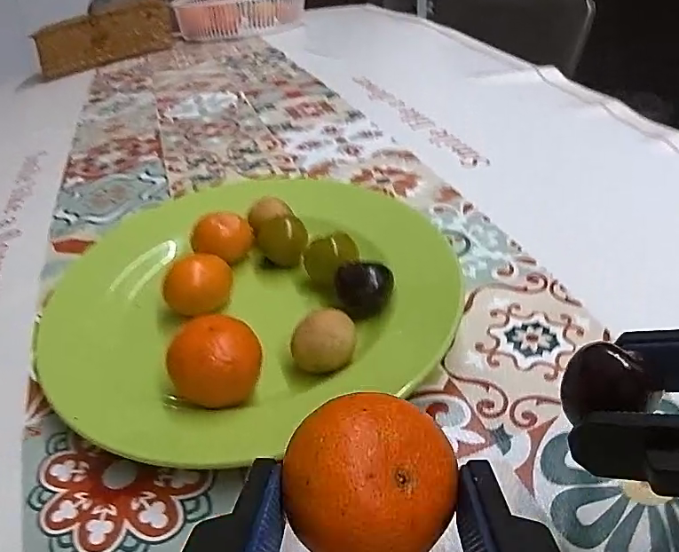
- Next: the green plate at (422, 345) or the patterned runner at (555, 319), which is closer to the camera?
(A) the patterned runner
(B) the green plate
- B
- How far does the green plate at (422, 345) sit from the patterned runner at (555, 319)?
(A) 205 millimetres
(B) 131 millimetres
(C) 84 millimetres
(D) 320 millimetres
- C
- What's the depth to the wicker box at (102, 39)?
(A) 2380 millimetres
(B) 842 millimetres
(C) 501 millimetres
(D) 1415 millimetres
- B
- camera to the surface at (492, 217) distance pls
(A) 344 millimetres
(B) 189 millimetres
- A
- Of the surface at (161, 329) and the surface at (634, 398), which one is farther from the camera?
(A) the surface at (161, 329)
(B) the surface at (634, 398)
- A
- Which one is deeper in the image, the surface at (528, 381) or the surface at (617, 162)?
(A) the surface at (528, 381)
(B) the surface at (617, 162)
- B
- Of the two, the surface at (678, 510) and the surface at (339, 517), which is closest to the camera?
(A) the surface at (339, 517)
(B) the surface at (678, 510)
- A
